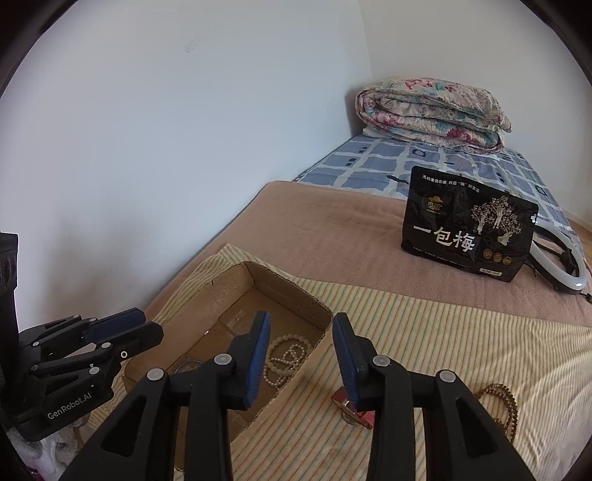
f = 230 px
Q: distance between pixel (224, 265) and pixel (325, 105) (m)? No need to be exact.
0.73 meters.
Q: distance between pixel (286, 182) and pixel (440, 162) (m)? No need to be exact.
0.58 meters.
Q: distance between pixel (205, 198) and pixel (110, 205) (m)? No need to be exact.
0.22 meters.
